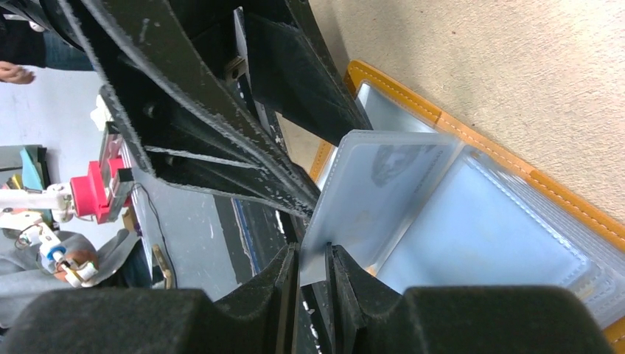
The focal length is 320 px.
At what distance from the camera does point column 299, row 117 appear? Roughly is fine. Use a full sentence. Point column 299, row 117 has a depth from the camera of 0.18m.
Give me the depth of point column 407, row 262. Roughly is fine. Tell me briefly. Measured from the camera, point column 407, row 262 is 0.16m away.
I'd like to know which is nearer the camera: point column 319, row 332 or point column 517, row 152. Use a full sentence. Of point column 319, row 332 and point column 517, row 152, the lower depth value goes to point column 517, row 152.
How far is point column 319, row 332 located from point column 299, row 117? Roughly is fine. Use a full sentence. Between point column 319, row 332 and point column 299, row 117, the distance is 0.17m.
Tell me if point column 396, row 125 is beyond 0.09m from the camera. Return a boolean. true
